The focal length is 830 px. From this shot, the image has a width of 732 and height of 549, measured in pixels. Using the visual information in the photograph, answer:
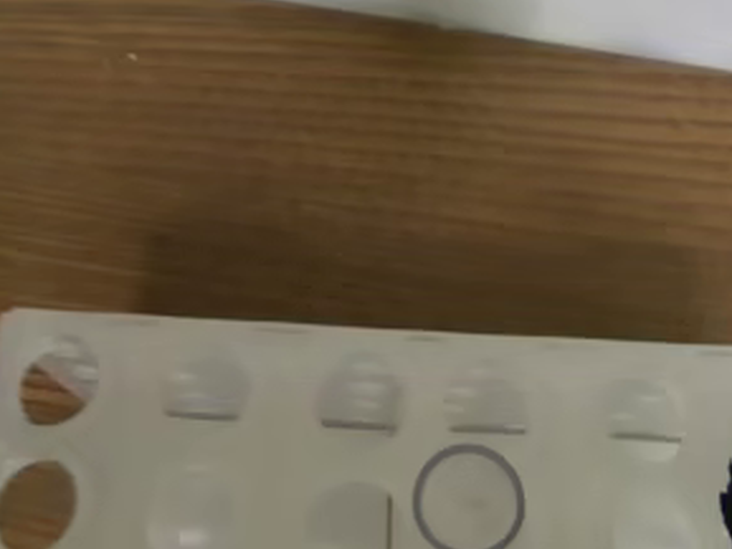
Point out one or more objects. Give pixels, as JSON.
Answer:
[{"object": "clear plastic rack", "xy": [290, 484]}]

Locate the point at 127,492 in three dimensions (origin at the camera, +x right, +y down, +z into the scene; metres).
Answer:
(-0.046, 0.042, 0.162)

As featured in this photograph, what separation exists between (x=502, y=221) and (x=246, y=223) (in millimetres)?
87

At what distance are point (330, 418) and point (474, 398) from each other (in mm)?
30

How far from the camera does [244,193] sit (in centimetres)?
28.6

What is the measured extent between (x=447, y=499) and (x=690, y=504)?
0.048 metres

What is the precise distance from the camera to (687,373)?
175 millimetres

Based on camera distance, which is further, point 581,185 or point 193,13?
point 193,13

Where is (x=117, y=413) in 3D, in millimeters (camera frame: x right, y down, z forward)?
(-50, 28, 168)

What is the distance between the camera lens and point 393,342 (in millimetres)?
174

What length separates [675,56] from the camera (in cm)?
30.8

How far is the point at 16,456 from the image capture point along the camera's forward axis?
6.31 inches

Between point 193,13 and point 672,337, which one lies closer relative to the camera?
point 672,337

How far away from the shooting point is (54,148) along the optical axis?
291 mm

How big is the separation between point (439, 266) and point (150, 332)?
125 millimetres

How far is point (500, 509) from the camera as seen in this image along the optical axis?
0.546ft

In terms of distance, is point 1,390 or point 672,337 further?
point 672,337

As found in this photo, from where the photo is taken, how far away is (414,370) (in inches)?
6.79
